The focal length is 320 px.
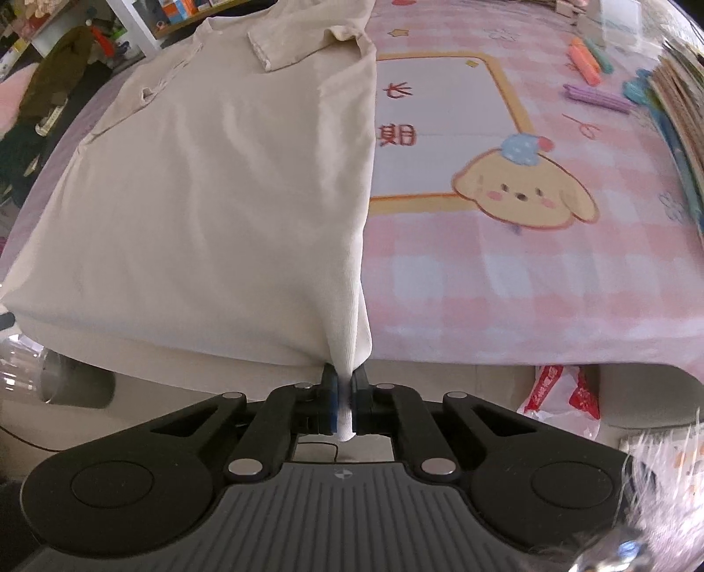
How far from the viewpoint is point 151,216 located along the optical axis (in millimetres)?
265

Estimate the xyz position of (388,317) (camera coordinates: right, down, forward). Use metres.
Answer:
(0.028, 0.015, 0.190)

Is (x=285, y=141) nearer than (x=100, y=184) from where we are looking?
Yes

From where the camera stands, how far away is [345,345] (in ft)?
0.479

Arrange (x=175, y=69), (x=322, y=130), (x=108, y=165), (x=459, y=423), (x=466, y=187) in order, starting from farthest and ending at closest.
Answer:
(x=175, y=69)
(x=108, y=165)
(x=322, y=130)
(x=466, y=187)
(x=459, y=423)

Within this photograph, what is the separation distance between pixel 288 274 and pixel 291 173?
0.322ft

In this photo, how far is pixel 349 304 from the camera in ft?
0.514

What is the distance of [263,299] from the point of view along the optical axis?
182 millimetres

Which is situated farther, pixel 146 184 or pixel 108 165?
pixel 108 165

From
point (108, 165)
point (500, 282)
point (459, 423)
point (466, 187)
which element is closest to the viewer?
point (459, 423)

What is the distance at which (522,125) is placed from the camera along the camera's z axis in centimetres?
22.3

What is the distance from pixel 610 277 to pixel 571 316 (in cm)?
4.6

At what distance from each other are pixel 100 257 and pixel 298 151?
0.214 meters

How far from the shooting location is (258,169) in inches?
9.78

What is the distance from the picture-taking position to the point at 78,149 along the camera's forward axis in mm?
393

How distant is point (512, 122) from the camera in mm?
226

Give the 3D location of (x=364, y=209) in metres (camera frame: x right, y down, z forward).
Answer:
(0.015, -0.054, 0.209)

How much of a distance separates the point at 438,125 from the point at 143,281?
0.872 ft

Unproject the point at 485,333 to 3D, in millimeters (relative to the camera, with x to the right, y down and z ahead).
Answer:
(83, 24, 176)

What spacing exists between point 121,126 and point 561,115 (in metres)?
0.576

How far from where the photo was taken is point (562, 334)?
165mm

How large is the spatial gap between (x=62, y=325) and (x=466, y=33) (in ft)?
1.819

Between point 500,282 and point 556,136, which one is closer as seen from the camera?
point 500,282
